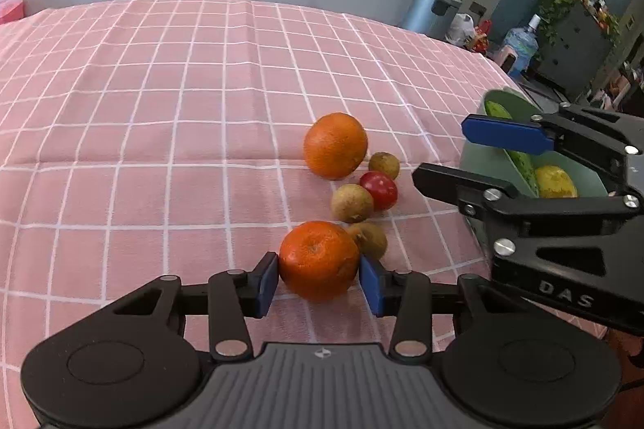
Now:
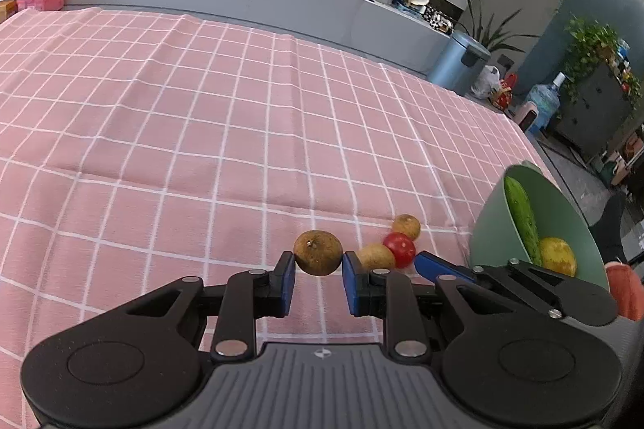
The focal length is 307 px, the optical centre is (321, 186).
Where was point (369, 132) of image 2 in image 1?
[334, 77]
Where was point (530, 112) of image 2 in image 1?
[509, 56]
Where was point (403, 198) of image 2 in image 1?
[378, 138]
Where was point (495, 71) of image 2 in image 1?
[468, 18]
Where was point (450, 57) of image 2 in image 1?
[420, 8]
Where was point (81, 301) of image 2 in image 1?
[46, 292]
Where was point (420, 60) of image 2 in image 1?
[389, 15]
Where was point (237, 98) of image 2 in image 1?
[191, 62]
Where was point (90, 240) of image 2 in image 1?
[50, 228]
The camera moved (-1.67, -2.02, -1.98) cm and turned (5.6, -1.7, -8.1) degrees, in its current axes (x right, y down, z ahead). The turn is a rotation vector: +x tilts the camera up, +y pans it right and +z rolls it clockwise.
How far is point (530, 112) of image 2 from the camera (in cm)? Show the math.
In image 1: (509, 56)
Lens distortion: too large to triangulate
Depth by eye ~ 170.4 cm
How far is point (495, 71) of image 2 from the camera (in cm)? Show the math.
In image 1: (468, 18)
Lens distortion: too large to triangulate
Depth by eye ~ 178.0 cm
